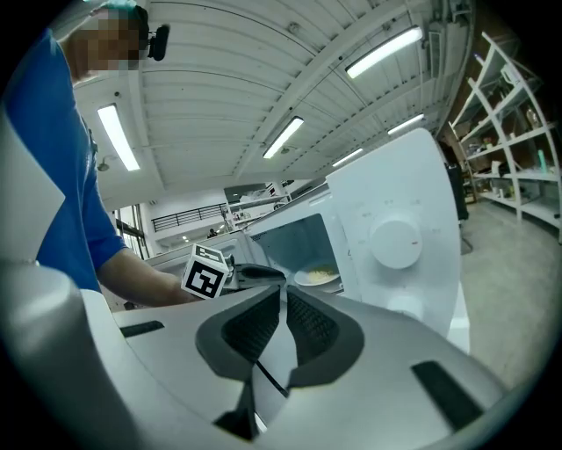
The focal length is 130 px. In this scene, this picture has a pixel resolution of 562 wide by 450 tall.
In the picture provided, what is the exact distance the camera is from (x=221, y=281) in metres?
0.19

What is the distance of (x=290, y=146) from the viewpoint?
2.99 m

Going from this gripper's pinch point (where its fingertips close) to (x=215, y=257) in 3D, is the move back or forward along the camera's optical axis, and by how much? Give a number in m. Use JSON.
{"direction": "forward", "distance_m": 0.115}

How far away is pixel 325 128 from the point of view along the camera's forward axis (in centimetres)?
276.6

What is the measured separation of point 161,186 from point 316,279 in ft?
11.69

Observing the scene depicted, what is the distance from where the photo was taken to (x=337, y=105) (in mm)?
1992

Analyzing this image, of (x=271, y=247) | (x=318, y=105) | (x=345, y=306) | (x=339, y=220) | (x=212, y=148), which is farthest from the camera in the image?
(x=212, y=148)

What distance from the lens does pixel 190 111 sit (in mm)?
1296

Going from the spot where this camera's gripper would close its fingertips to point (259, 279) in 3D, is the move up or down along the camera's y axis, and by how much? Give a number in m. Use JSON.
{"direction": "down", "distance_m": 0.060}

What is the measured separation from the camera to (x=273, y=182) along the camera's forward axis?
4056 millimetres

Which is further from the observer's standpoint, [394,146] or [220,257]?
[220,257]

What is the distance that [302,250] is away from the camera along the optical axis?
52.7 centimetres

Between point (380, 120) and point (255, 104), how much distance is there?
335.5 centimetres

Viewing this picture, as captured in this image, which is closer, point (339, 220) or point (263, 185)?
point (339, 220)

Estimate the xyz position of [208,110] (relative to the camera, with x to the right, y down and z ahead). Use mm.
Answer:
(-1060, -1606, 1425)

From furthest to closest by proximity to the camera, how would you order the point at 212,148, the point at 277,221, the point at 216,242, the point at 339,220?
the point at 212,148 > the point at 216,242 > the point at 277,221 > the point at 339,220

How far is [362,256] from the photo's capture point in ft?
0.37

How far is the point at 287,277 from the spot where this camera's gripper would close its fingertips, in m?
0.35

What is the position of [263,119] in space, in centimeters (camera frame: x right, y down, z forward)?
(-32.6, -183.0, 200.6)

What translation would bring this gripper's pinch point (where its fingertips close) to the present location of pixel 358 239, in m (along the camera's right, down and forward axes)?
(0.078, -0.037, 0.006)

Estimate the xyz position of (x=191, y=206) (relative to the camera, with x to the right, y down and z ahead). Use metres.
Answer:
(-2.661, -0.463, 3.457)

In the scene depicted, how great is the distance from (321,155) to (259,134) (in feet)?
8.10

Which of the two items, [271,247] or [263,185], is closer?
[271,247]

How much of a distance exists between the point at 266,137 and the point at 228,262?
8.719 ft

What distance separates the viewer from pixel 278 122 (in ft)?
6.98

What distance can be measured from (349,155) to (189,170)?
4.85m

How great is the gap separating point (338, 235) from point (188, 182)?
3.83 m
